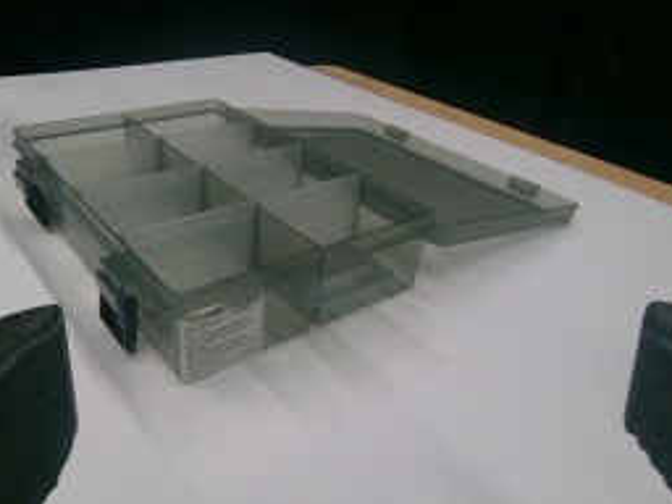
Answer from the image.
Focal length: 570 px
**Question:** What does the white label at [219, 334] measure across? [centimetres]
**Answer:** I'd estimate 3.4 cm.

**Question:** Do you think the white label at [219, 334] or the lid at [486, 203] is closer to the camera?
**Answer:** It looks like the white label is nearer.

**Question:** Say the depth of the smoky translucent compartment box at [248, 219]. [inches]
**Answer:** About 9.9 in from the camera.

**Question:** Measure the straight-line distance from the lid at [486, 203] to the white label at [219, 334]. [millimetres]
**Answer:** Roughly 219 mm.

